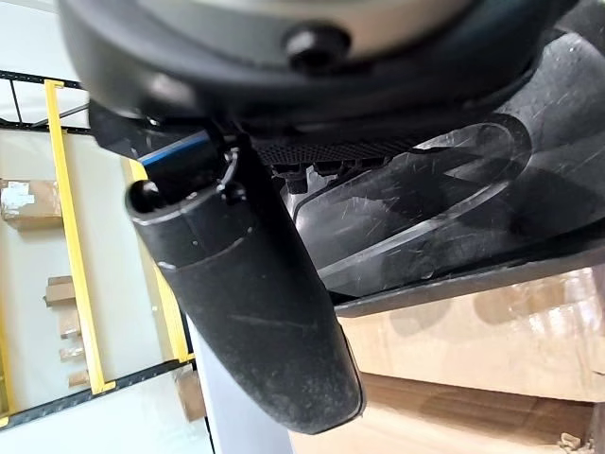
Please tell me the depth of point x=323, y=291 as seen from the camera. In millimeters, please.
80 millimeters
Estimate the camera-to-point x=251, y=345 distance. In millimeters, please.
70 millimeters
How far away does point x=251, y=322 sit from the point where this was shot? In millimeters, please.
67 millimeters
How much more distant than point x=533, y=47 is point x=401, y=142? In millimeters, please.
20 millimeters
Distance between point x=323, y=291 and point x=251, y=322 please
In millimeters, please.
22 millimeters
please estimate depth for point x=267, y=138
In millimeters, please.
64 millimeters
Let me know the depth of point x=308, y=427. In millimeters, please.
86 millimeters
